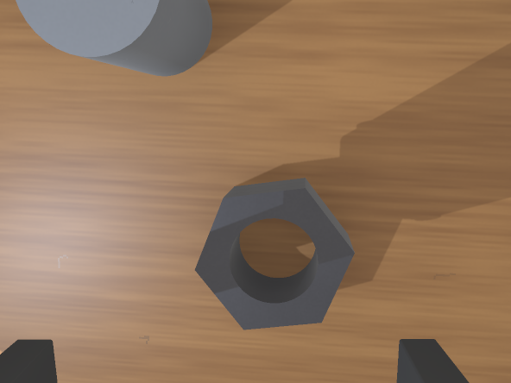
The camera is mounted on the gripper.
In this camera frame, is the cylinder above or below where the gripper is pointing, i.e. should it move up or down?
up
In this camera frame, is point <66, 224> above or below where the gripper is pointing, i.e. should it move up or down?
up
In this camera frame, is point <172, 117> above or below where the gripper is pointing, i.e. should it move up or down?
up
In this camera frame, is point <236, 81> above or below where the gripper is pointing, i.e. should it move up or down?
up
right shift needed to reach the cylinder? Reply YES or NO.
NO
What is the lateral distance, with direction, from the gripper tips to the nut?
right 0.5 centimeters
Approach-axis distance from fingertips to the nut, please.
4.0 centimeters
